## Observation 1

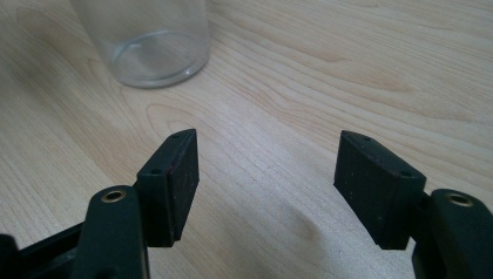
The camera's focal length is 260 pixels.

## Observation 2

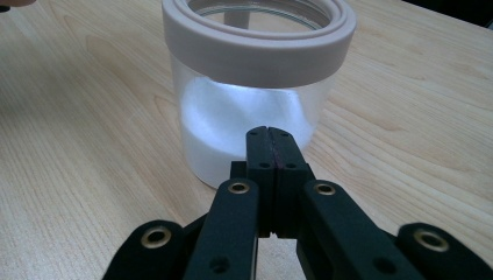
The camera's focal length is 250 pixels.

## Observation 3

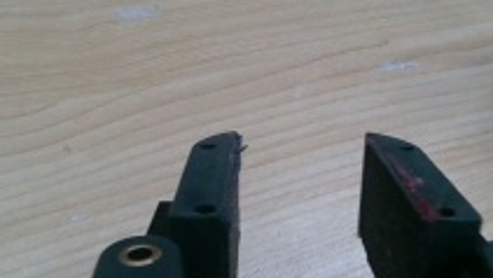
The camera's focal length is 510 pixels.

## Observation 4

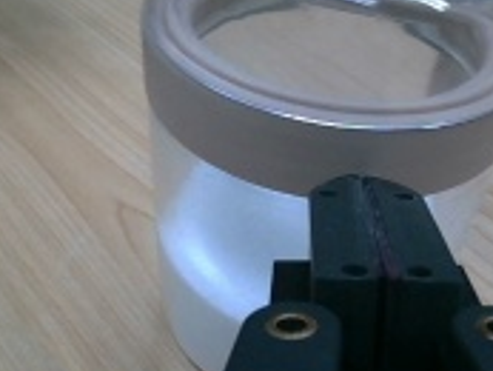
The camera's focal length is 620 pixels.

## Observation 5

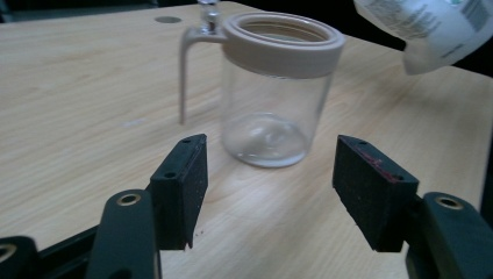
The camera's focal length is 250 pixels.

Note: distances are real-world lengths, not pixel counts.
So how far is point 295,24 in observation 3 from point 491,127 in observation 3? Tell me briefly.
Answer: I get 10.3 cm.
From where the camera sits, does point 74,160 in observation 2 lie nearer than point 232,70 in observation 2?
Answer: No
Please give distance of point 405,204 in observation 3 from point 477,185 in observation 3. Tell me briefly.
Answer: Roughly 12.2 cm.
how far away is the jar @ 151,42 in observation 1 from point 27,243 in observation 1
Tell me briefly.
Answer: Somewhere around 11.8 cm.
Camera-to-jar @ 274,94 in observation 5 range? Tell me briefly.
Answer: Approximately 15.7 cm.
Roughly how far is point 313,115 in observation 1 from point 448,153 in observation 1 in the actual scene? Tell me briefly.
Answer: 7.7 cm or so.
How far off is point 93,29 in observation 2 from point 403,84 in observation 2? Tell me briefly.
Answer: Around 32.1 cm.
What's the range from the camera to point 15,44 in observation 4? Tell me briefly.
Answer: 28.5 cm from the camera.
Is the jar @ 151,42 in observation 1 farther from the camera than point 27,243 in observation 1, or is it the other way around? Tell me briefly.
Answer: The jar @ 151,42 in observation 1 is the more distant one.
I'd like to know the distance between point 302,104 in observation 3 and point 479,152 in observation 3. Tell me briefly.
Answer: My estimate is 7.3 cm.
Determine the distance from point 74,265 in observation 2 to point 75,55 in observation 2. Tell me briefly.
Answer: Somewhere around 19.4 cm.
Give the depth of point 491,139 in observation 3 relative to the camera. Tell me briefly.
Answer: Approximately 20.5 cm.
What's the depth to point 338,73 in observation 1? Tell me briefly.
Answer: I'd say 18.4 cm.
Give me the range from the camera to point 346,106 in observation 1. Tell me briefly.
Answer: Roughly 16.5 cm.
